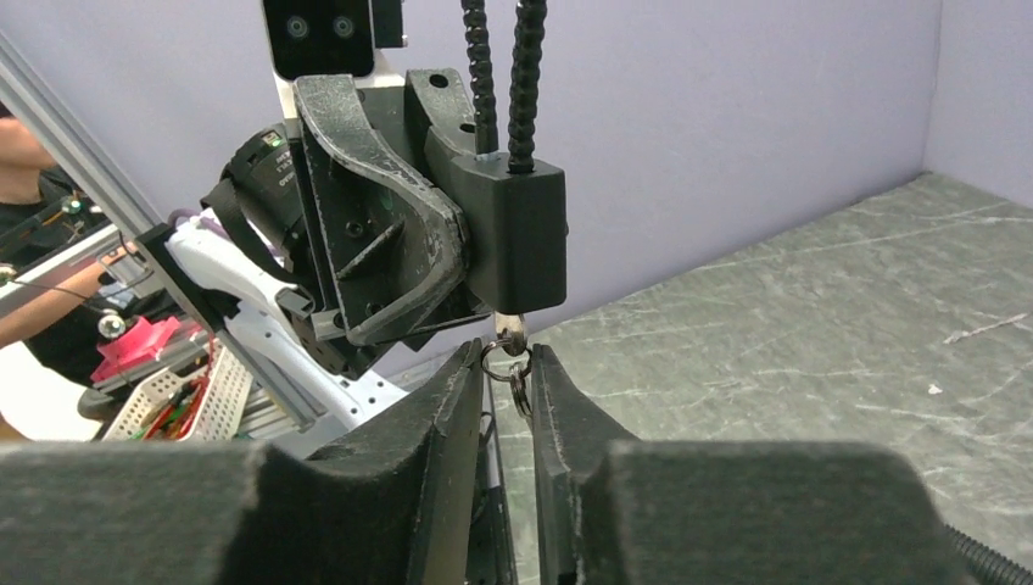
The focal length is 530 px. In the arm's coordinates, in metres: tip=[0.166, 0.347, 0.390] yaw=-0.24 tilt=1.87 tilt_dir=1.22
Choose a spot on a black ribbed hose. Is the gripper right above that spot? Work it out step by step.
Black ribbed hose: pixel (529, 100)
Spot straight below the gripper: (505, 356)
Error right in the image ≈ 0.029 m
Error up in the image ≈ 0.003 m
Image right, in the arm's axes = (cos(yaw), sin(yaw)) = (cos(-0.24), sin(-0.24)) = (0.971, -0.238)
Image up, in the arm's axes = (-sin(yaw), cos(yaw)) = (0.238, 0.971)
Move = error right × image right + error up × image up = 0.029 × (0.971, -0.238) + 0.003 × (0.238, 0.971) = (0.029, -0.004) m
Target = tip + move = (0.166, 0.347) + (0.029, -0.004) = (0.195, 0.343) m
Length of the move = √(0.029² + (-0.004)²) = 0.029 m
Lined up (within 0.02 m)? 0.029 ≥ 0.02, so no
